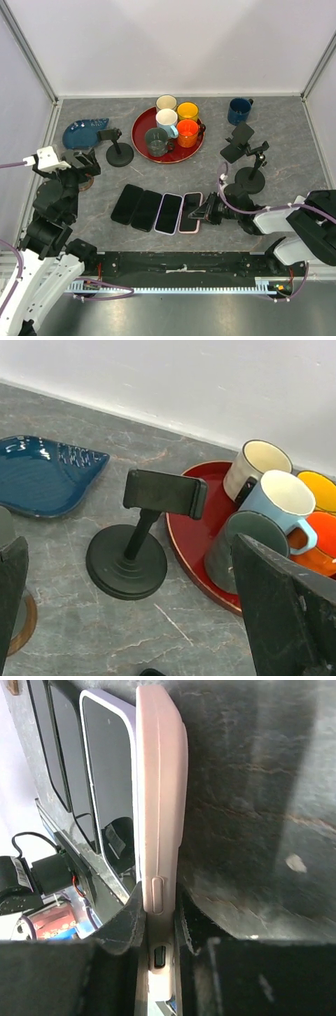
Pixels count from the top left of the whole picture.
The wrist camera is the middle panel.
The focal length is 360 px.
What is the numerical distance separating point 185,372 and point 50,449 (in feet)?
0.951

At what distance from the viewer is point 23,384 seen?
26.95 inches

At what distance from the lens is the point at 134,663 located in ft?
1.360

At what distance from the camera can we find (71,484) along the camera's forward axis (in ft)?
1.742

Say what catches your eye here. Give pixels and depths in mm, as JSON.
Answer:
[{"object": "blue dish", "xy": [33, 472], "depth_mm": 521}]

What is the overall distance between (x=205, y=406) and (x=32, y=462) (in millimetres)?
356

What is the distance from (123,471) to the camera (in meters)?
0.604

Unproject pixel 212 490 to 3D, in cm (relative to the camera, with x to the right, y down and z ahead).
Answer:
(7.7, -3.2, 64.0)

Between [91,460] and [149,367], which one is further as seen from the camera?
[149,367]

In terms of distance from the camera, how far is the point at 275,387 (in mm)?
673

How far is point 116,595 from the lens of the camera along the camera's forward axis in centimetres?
45.4

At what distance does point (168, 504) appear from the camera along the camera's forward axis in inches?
13.14

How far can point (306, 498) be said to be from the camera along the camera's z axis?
1.701ft

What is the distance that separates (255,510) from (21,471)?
1.136ft

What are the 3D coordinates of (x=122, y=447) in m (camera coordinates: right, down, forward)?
(-0.084, -0.110, 0.639)

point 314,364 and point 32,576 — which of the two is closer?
point 32,576

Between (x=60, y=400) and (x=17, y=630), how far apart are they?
17.60 inches
